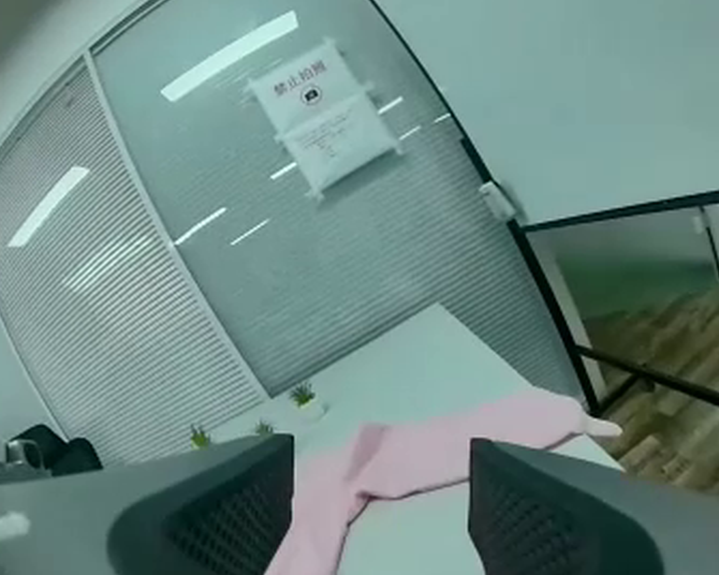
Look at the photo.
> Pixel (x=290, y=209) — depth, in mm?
It's 1054mm away.
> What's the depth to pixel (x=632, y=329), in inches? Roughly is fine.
Its depth is about 52in.
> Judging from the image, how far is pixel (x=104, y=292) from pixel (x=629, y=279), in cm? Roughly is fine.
They're about 230cm apart.
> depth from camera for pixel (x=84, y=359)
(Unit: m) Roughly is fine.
Estimated at 1.14m.
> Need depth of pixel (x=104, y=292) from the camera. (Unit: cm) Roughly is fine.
Estimated at 110cm.
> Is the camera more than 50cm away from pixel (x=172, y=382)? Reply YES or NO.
YES
